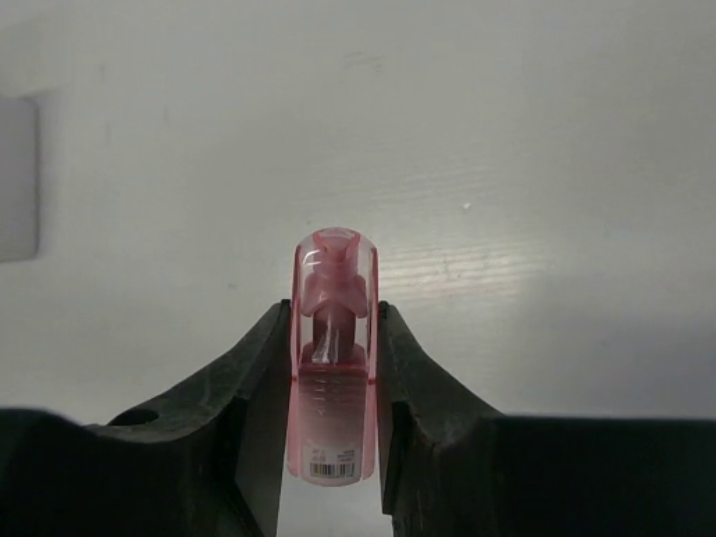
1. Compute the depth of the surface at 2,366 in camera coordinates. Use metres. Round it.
0.50 m
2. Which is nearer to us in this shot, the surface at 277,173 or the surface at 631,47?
the surface at 631,47
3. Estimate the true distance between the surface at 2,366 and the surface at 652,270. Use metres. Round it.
0.54 m
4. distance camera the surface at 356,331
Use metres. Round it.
0.14 m
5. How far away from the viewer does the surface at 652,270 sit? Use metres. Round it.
0.29 m
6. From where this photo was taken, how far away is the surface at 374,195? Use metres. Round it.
0.35 m
